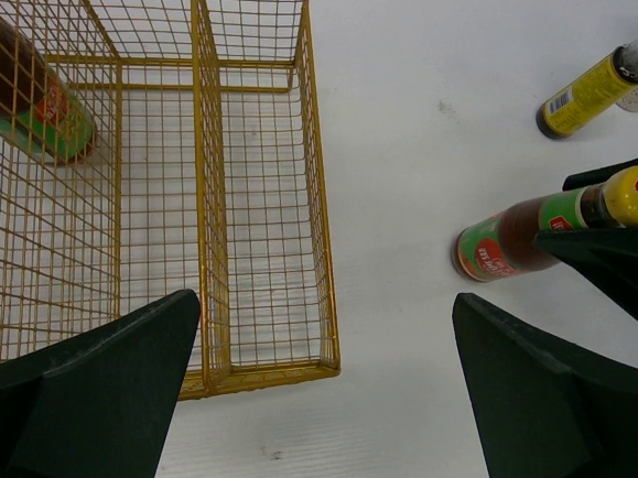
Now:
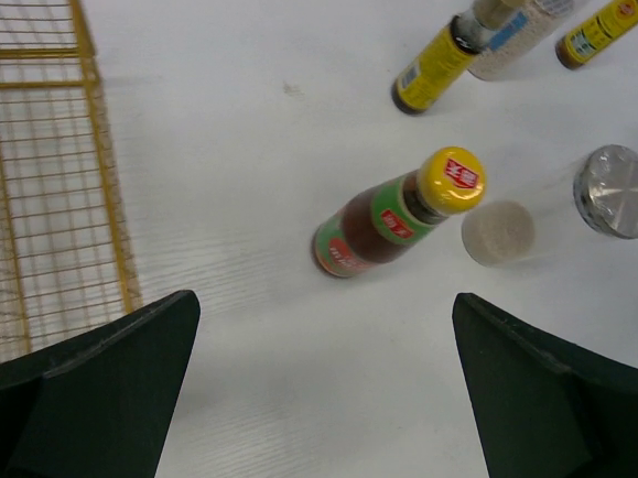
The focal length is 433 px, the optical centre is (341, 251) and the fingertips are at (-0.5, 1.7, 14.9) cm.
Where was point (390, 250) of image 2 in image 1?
[544, 258]
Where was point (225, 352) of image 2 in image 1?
[366, 336]
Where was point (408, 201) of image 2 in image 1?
[585, 211]
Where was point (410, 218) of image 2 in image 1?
[583, 227]
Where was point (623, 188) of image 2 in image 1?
out of view
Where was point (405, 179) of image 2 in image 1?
[585, 190]
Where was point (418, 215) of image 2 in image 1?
[591, 225]
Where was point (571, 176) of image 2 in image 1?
out of view
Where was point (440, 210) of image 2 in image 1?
[622, 223]
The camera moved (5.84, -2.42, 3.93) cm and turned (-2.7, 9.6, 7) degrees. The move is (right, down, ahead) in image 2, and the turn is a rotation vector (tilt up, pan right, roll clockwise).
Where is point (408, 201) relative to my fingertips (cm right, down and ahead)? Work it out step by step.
Match in image 1: (585, 211)
Lens distortion: small
With the camera's turn undone = (585, 211) rotated by (2.7, -9.6, -7) degrees = (491, 171)
Parallax in x = 491 - 408 = 83 px
Pixels from centre = 491 - 341 = 150 px
Depth = (focal length * move right - pixels from centre * move ahead) / parallax = (433 * 5.84 - 150 * 3.93) / 83 = (2528.72 - 589.5) / 83 = 1939.22 / 83 = 23.4 cm
Right of the camera = (x - centre x) * depth / focal length = (408 - 341) * 23.4 / 433 = 3.6 cm
Down from the camera = (y - centre y) * depth / focal length = (201 - 251) * 23.4 / 433 = -2.7 cm
From the fingertips = (right, down, depth) - fingertips = (3.6, -2.7, 23.4) - (-0.5, 1.7, 14.9) = (4.1, -4.4, 8.5) cm
Would the fingertips close on that exact spot? no
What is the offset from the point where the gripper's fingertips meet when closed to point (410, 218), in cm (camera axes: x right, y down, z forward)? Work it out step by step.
Match in image 1: (583, 227)
Lens distortion: small
With the camera's turn undone = (583, 227) rotated by (2.7, -9.6, -7) degrees = (491, 186)
Parallax in x = 491 - 410 = 81 px
Pixels from centre = 491 - 341 = 150 px
Depth = (focal length * move right - pixels from centre * move ahead) / parallax = (433 * 5.84 - 150 * 3.93) / 81 = (2528.72 - 589.5) / 81 = 1939.22 / 81 = 23.9 cm
Right of the camera = (x - centre x) * depth / focal length = (410 - 341) * 23.9 / 433 = 3.8 cm
Down from the camera = (y - centre y) * depth / focal length = (218 - 251) * 23.9 / 433 = -1.8 cm
From the fingertips = (right, down, depth) - fingertips = (3.8, -1.8, 23.9) - (-0.5, 1.7, 14.9) = (4.3, -3.5, 9.0) cm
Would the fingertips close on that exact spot? no
